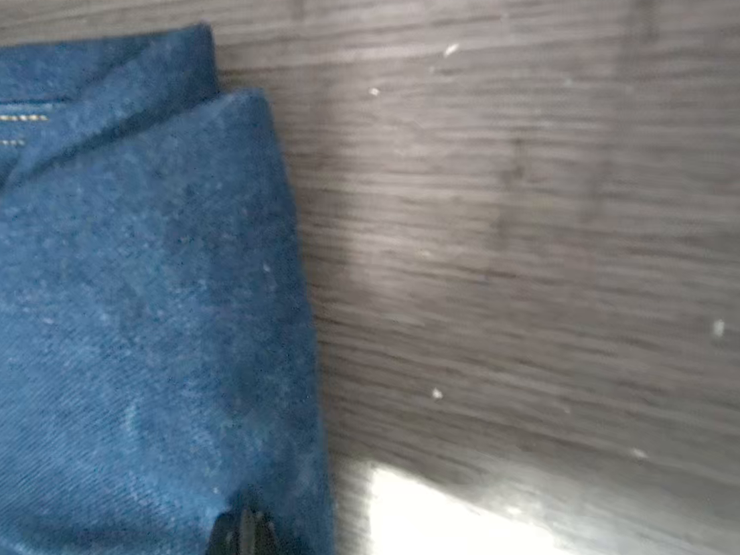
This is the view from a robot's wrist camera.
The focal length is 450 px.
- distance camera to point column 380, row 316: 0.10m
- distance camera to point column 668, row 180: 0.09m
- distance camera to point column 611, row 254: 0.09m
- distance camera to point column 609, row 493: 0.10m
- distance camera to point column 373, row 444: 0.11m
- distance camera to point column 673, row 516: 0.10m
